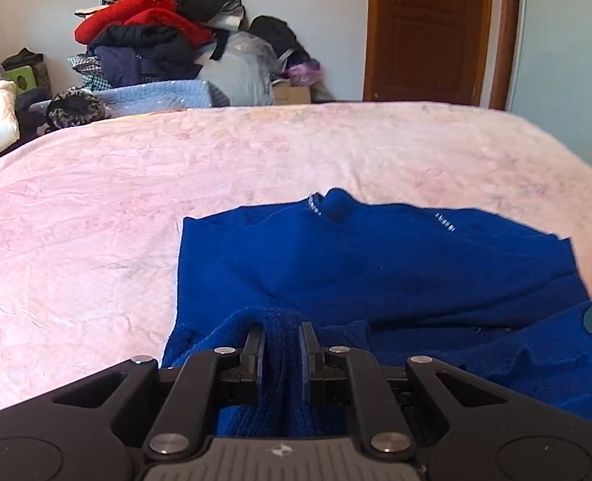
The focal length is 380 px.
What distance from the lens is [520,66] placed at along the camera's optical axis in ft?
3.907

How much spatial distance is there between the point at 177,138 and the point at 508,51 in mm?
1343

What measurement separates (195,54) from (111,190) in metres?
1.535

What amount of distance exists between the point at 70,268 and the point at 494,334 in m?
0.415

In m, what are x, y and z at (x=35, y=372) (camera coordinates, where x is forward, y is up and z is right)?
(0.245, -0.110, -0.215)

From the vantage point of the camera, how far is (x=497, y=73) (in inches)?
50.96

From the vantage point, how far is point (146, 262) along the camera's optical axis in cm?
36.4

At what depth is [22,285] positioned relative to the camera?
321mm

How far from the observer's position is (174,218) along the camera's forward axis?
42.6 cm

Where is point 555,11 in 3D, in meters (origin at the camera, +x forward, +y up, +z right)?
(0.881, 0.774, 0.899)

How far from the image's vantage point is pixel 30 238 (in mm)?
383

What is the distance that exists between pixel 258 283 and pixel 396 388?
23.9 centimetres

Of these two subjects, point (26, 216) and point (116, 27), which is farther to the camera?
point (116, 27)

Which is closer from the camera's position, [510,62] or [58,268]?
[58,268]

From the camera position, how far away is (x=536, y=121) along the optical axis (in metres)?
1.160

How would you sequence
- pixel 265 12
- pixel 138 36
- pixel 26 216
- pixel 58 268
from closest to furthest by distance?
pixel 58 268
pixel 26 216
pixel 138 36
pixel 265 12

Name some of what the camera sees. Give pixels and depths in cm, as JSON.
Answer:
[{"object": "pink bedspread", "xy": [58, 234], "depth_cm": 39.2}, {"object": "blue sweater", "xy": [386, 259], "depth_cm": 35.2}]

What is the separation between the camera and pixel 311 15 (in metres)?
2.061
